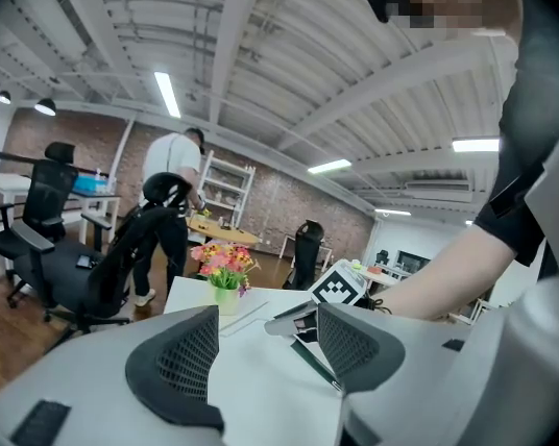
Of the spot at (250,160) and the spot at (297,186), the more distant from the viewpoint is the spot at (297,186).
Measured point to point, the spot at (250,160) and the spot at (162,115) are 240 centimetres apart.
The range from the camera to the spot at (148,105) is 209 centimetres.
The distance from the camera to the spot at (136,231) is 43 centimetres.
